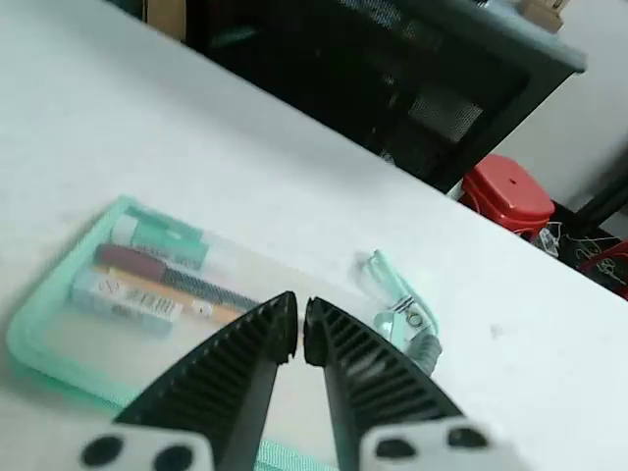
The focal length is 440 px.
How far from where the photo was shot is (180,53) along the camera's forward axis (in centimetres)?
46.2

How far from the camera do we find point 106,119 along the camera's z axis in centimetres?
36.2

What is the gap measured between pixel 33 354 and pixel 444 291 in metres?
0.309

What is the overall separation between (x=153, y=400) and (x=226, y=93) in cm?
41.2

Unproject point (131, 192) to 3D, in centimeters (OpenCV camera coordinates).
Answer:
(-14.2, -3.2, 32.7)

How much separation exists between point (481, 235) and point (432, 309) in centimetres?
14.4

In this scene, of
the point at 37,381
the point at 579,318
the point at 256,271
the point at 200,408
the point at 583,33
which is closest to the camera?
the point at 200,408

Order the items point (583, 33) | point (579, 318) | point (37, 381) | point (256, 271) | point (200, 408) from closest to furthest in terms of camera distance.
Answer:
point (200, 408) → point (37, 381) → point (256, 271) → point (579, 318) → point (583, 33)

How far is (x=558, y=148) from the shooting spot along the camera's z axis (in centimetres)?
163.6

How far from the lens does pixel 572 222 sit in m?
1.722

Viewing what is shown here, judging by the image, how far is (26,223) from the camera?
0.278 metres

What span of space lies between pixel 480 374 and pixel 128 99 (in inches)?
14.78

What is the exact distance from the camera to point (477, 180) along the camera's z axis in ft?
4.041

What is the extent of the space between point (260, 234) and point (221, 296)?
0.070 m

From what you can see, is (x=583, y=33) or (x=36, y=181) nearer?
(x=36, y=181)

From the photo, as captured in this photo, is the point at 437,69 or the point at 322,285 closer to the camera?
the point at 322,285

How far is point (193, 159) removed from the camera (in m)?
0.374

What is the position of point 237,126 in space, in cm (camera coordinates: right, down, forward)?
(-8.4, -10.6, 42.8)

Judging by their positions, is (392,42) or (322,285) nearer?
(322,285)

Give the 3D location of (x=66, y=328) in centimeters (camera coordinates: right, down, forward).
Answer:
(-14.4, 5.1, 24.8)

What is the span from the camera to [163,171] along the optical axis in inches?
13.86

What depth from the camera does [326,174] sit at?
43.9 centimetres

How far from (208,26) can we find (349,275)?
16.60 inches
